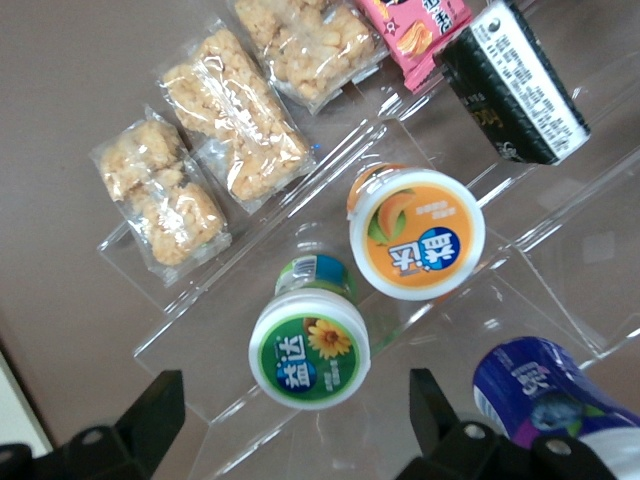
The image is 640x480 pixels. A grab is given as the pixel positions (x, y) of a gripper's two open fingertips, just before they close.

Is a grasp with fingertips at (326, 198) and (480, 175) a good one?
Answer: Yes

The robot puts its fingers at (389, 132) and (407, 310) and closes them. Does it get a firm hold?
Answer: Yes

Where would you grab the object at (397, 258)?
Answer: [[327, 240], [487, 211]]

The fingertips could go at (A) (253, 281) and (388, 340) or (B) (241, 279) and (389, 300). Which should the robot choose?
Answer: A

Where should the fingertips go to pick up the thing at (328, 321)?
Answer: [[240, 317], [386, 339]]

